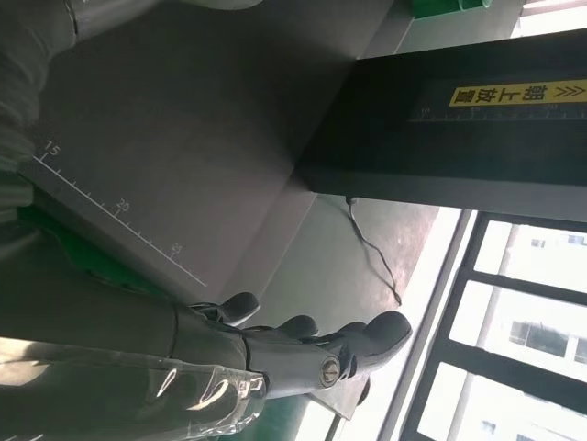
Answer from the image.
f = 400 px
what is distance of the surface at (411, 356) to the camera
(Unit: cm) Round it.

233 cm.

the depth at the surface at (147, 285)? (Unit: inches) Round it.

11 in.

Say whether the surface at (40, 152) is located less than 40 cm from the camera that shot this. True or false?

True.

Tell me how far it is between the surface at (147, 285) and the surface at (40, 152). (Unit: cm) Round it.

11 cm.

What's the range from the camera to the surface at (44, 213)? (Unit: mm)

230 mm.

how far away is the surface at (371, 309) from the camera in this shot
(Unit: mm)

582 mm.

